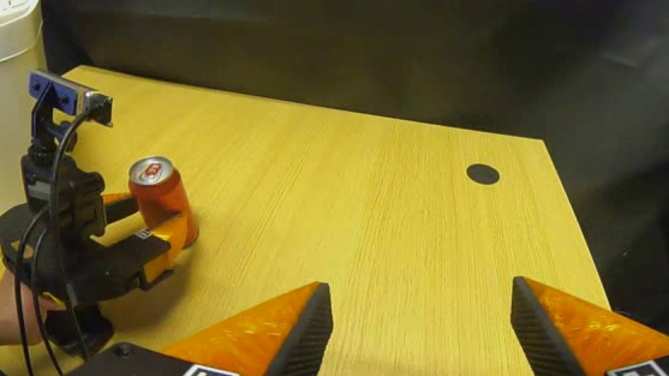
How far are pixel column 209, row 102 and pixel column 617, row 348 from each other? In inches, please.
Roughly 30.6 inches in a straight line.
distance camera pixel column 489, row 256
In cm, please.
That's 46.2 centimetres.
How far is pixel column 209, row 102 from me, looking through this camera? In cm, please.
I'd estimate 74.0 centimetres.
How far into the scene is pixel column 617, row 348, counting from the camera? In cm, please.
Approximately 8.2 centimetres.
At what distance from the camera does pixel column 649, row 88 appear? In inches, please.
Close to 20.1 inches.
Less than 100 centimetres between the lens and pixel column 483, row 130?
Yes
